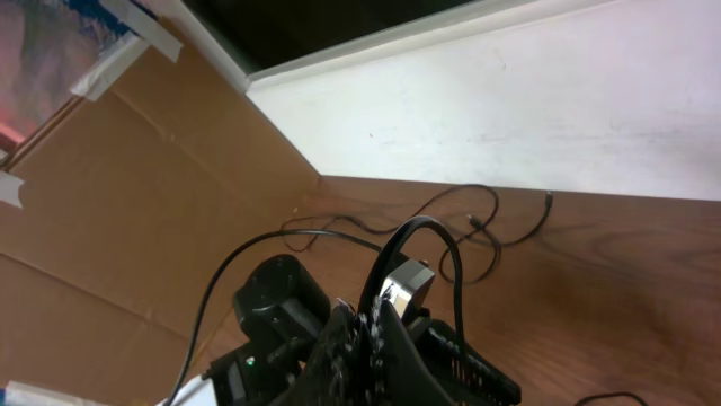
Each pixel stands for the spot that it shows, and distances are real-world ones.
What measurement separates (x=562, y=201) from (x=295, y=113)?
0.65m

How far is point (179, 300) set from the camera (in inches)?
36.92

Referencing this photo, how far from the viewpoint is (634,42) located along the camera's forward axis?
1.390ft

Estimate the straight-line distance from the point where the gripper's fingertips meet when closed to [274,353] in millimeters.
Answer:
250

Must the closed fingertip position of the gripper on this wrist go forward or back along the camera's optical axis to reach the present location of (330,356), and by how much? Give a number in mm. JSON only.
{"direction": "back", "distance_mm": 24}

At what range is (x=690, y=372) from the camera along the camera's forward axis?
1.451 ft

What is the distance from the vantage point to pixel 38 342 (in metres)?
0.75

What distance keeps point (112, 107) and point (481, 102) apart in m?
0.77

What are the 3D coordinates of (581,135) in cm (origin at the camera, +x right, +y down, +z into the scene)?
(34.9, -10.1, 56.3)

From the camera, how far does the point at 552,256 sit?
0.62 meters

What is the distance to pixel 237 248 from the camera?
3.146ft

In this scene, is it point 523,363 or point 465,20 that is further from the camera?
point 523,363

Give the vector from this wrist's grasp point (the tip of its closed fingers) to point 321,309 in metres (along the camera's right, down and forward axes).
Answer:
(-0.030, 0.057, 0.217)

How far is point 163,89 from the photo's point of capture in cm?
86.6

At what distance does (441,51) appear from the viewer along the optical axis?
568 mm

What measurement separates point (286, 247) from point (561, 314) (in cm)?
72.4

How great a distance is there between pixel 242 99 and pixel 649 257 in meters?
0.95

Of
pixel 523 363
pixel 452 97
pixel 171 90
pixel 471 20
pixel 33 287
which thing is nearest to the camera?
pixel 471 20

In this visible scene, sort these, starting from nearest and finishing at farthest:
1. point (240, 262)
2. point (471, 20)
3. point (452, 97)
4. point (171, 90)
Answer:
1. point (471, 20)
2. point (452, 97)
3. point (171, 90)
4. point (240, 262)

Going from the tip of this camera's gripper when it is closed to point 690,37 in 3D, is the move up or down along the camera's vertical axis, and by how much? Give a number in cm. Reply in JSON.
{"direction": "up", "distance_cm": 21.3}

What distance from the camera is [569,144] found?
1.935 ft

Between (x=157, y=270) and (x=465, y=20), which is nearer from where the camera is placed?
(x=465, y=20)

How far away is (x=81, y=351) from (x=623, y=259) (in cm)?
108.1

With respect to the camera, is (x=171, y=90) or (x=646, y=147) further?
(x=171, y=90)

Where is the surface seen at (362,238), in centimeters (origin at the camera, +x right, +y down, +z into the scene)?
(1.3, 9.3, 91.2)

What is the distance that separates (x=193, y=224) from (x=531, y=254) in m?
0.79

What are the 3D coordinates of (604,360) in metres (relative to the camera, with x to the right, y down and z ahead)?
(0.339, 0.218, 0.495)
